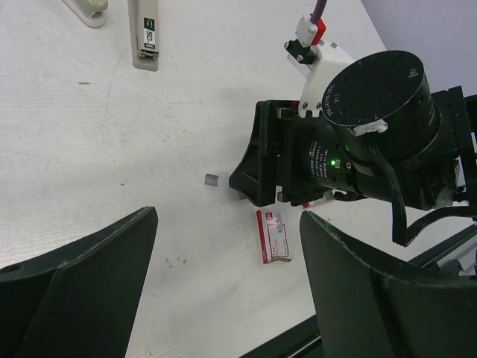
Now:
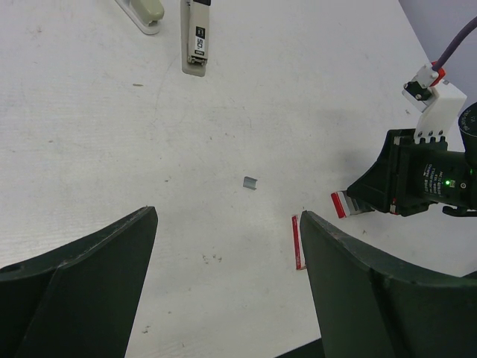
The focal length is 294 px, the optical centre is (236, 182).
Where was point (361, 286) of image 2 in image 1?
on the gripper
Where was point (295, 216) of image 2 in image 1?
[259, 210]
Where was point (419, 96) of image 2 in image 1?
moved
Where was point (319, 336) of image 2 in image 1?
[289, 327]
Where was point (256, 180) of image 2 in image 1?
[217, 177]
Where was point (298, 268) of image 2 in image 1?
[265, 262]
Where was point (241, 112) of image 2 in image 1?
[199, 107]
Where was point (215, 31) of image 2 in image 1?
[166, 22]
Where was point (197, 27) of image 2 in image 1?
[146, 19]
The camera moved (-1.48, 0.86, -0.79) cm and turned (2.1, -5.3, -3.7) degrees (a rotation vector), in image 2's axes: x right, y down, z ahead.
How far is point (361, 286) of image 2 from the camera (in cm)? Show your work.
In image 1: it moves with the camera, so can't triangulate
Depth ≈ 7.5 cm
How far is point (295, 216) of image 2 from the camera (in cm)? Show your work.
In image 1: (259, 210)
Lens distortion: small
Corrected for the turn = (259, 210) rotated by (-2.1, 5.3, 3.7) degrees = (285, 224)
Shift in x = 285 − 295 = -10 px
Pixels from centre = 285 − 236 = 49 px
Depth = (focal length × move right − pixels from centre × move ahead) ÷ shift = (294 × (-1.48) − 49 × (-0.79)) ÷ (-10) = (-435.12 − (-38.71)) ÷ (-10) = -396.41 ÷ (-10) = 39.6 cm
